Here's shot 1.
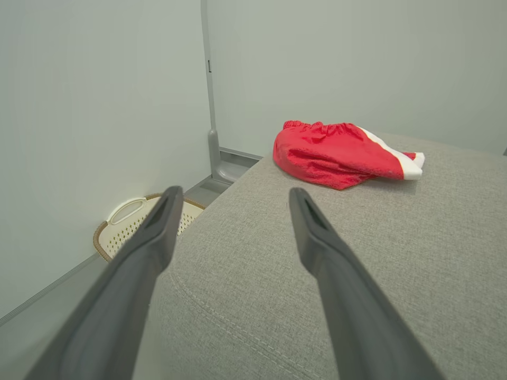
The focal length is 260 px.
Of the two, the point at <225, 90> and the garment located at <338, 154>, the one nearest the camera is the garment located at <338, 154>.
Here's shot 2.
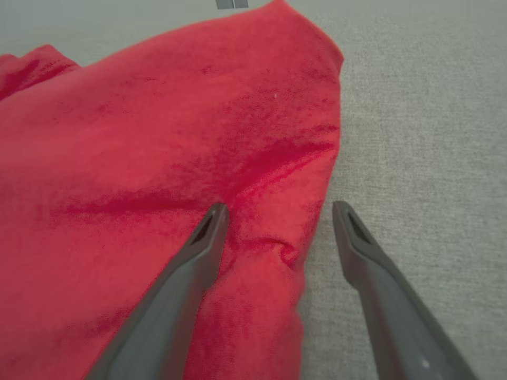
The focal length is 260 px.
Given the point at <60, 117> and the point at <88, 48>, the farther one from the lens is the point at <88, 48>.
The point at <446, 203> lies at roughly eleven centimetres from the camera.
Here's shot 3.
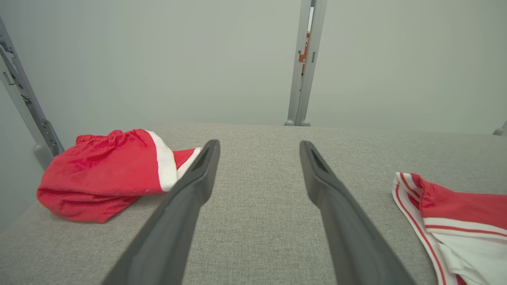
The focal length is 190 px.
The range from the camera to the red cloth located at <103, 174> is twenty-four centimetres.
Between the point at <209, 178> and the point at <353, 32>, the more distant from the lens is the point at <353, 32>.
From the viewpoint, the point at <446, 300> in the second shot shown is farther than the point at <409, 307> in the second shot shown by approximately three centimetres.
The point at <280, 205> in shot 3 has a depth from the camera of twenty-four centimetres.
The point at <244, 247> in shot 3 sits twenty centimetres from the camera.
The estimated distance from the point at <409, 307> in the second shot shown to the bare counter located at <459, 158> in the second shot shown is ten centimetres.
